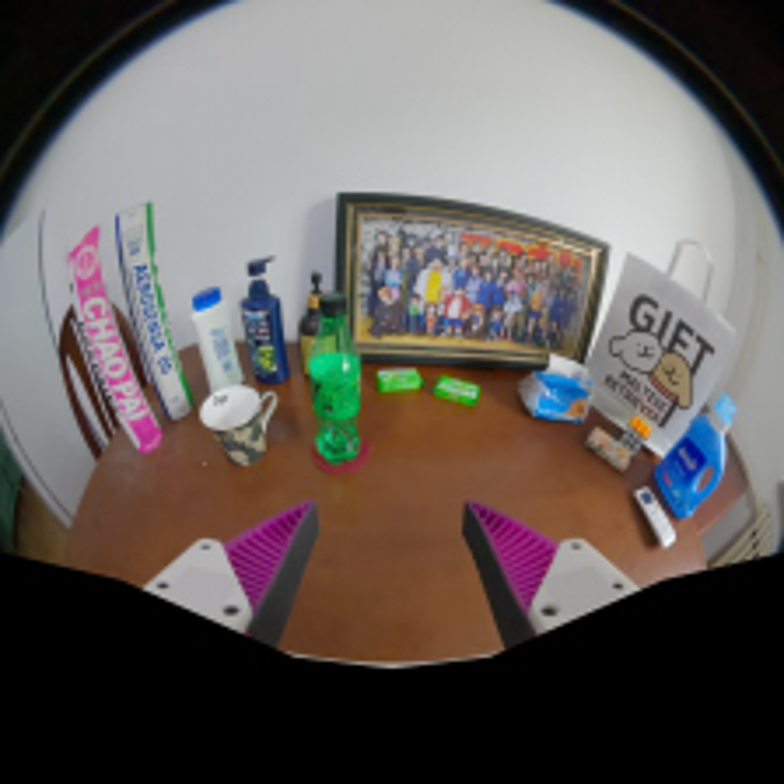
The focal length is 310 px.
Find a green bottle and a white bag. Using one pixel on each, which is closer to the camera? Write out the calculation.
Green bottle: pixel (334, 362), depth ≈ 33.3 cm
White bag: pixel (645, 320), depth ≈ 44.1 cm
Depths: 33.3 < 44.1
Closer to the camera: green bottle
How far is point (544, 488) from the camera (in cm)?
42.8
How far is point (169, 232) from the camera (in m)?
0.501
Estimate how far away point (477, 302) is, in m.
0.609
